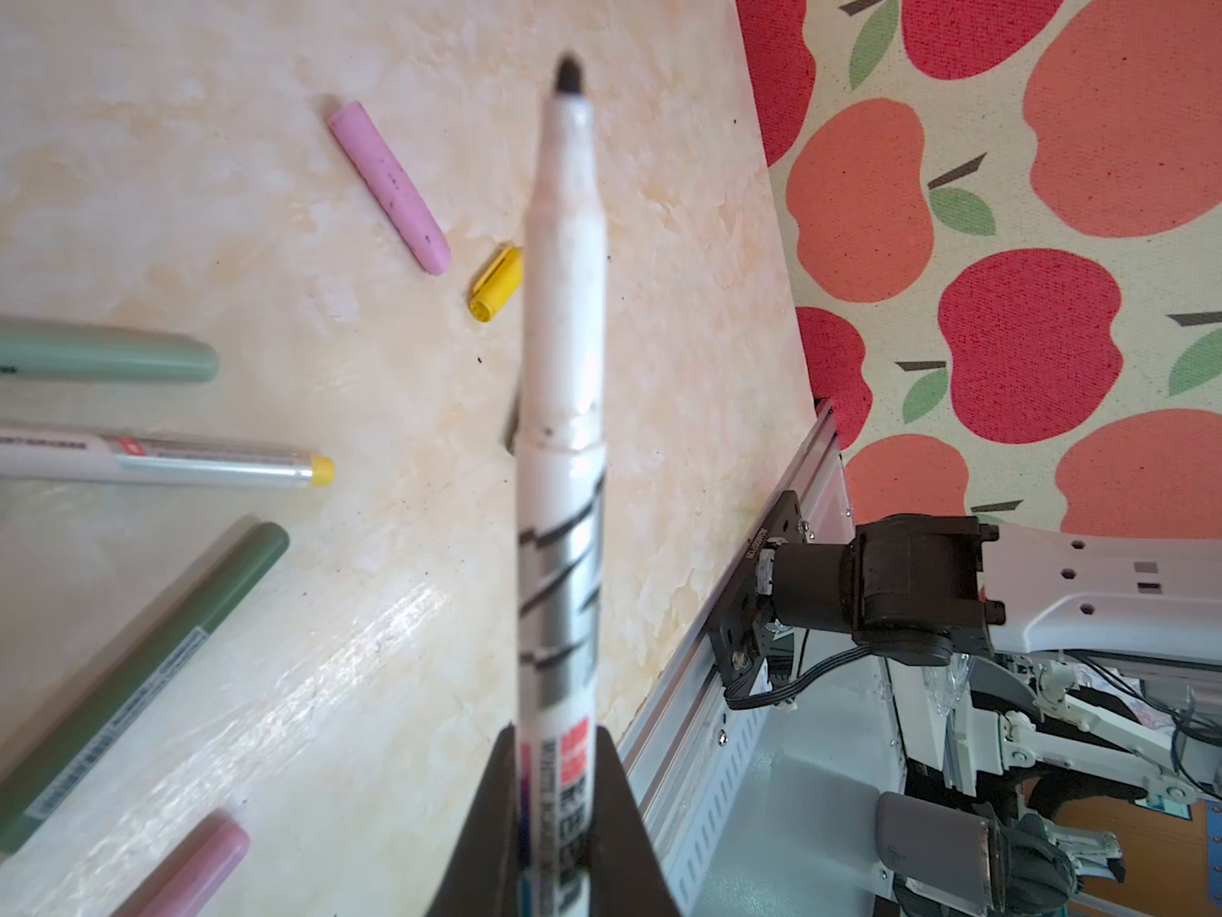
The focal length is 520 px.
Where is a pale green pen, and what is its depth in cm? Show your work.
Position in the image: (22, 346)
Edge pixels: (17, 377), (19, 319)
Span in pixels = sqrt((19 - 17)**2 + (377 - 319)**2) = 58 px
Real span ~ 1.2 cm
Depth = focal length * real span / span in pixels = 520 * 1.2 / 58 = 10.8 cm
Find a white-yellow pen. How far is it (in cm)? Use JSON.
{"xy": [60, 455], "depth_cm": 11.8}
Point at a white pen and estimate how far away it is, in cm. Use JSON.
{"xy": [559, 403], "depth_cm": 5.4}
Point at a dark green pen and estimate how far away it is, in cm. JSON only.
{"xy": [141, 683], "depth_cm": 12.5}
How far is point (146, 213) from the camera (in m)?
0.140
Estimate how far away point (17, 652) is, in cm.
11.7
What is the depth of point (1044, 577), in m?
0.297
